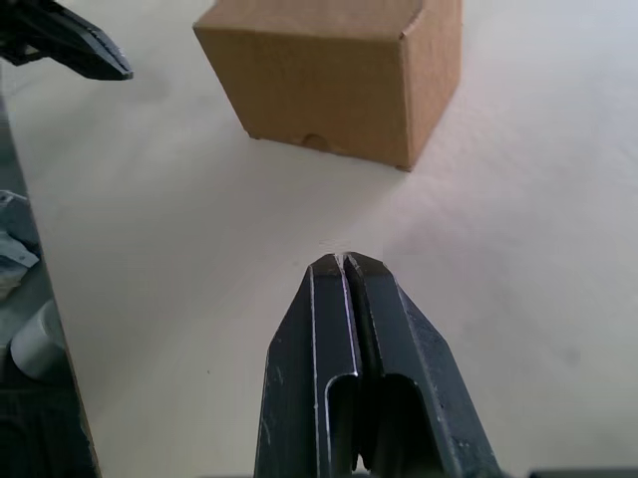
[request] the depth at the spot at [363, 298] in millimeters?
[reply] 73
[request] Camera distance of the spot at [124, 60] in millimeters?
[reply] 234
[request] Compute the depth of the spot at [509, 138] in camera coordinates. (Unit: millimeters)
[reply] 168
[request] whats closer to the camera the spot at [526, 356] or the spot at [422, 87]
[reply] spot at [526, 356]
